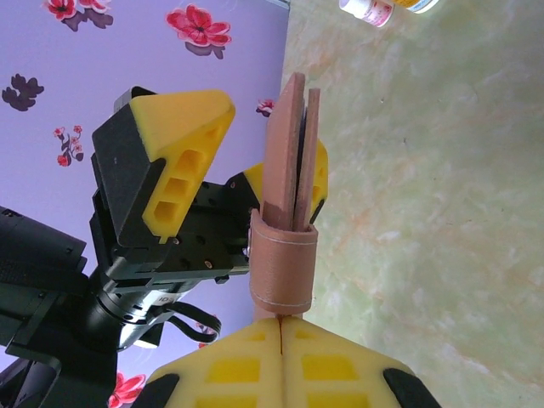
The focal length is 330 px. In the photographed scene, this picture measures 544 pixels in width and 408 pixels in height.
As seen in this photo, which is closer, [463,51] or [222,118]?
[222,118]

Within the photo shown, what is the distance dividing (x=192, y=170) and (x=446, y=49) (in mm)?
256

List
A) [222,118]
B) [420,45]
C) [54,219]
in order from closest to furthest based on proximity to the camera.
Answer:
1. [222,118]
2. [420,45]
3. [54,219]

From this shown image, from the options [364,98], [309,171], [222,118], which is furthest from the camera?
[364,98]

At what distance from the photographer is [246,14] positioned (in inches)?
25.56

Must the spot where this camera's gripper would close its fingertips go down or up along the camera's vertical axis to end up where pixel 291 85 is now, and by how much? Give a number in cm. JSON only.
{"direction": "up", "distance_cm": 7.0}

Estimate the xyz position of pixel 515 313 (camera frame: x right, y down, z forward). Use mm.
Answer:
(153, 69, 207)

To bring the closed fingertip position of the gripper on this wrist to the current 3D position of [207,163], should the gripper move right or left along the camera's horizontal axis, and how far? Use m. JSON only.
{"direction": "left", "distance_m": 0.030}

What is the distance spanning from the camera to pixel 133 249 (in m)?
0.147

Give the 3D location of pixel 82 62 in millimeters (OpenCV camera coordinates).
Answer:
(-317, -234, 539)

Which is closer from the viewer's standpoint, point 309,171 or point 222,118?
point 309,171

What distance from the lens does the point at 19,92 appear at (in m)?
0.506

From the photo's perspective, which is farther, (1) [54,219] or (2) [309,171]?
(1) [54,219]

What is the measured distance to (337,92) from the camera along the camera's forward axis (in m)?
0.424

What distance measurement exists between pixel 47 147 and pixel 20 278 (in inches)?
16.82

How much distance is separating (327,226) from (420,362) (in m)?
0.183

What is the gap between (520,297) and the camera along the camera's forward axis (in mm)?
206

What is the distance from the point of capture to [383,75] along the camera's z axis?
13.60 inches

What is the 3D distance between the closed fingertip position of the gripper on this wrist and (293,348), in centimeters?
2.2

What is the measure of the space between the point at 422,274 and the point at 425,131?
0.405ft

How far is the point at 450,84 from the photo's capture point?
270 millimetres

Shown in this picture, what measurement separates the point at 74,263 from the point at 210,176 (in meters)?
0.430

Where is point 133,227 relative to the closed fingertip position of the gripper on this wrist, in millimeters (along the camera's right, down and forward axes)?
(-60, -27, 43)

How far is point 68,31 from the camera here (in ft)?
1.739

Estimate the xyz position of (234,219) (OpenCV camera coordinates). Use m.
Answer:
(-0.026, 0.010, 0.216)

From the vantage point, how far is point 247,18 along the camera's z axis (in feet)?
2.131

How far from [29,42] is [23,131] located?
0.452 feet
